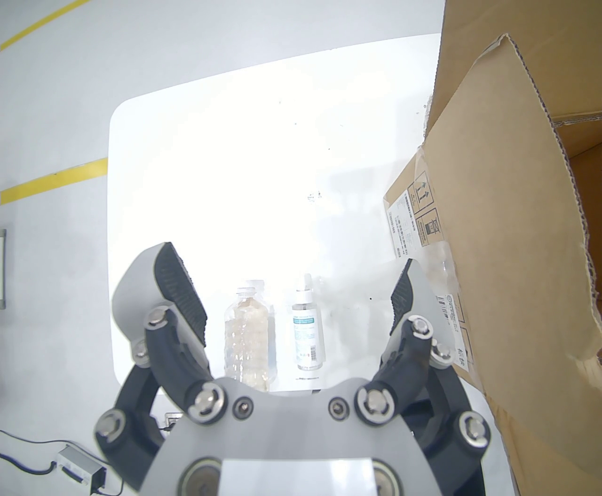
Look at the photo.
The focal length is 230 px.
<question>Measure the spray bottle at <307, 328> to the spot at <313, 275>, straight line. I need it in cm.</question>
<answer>8.6 cm</answer>
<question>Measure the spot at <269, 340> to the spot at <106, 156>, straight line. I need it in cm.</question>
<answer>141.2 cm</answer>
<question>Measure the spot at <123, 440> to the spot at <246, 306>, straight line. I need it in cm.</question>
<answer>31.4 cm</answer>
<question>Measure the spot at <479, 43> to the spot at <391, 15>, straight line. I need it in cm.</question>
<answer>146.0 cm</answer>
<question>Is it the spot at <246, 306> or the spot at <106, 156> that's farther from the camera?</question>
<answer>the spot at <106, 156></answer>
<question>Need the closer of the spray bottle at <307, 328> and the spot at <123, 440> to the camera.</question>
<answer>the spot at <123, 440></answer>
